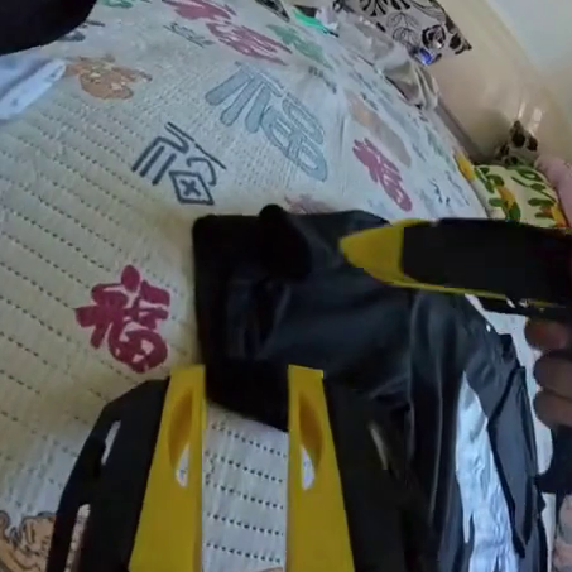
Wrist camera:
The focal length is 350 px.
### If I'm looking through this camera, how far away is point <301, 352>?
Approx. 20 cm

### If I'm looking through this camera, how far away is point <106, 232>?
Approx. 16 cm

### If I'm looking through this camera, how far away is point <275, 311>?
Approx. 20 cm

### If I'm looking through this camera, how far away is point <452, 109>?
Approx. 159 cm

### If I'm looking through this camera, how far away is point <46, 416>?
Approx. 11 cm

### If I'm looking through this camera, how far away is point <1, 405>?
Approx. 10 cm

